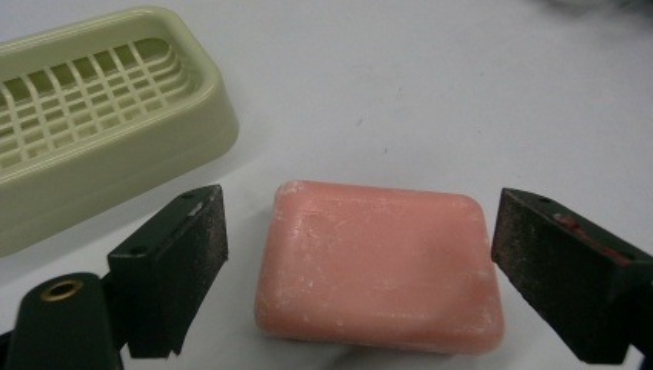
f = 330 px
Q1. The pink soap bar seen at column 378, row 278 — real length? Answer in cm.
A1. 7.3 centimeters.

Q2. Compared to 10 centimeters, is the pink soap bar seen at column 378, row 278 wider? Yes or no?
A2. No.

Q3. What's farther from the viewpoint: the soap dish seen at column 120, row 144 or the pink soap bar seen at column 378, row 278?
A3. The soap dish.

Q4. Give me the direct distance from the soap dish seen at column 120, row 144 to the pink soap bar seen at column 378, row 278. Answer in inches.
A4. 4.2 inches.

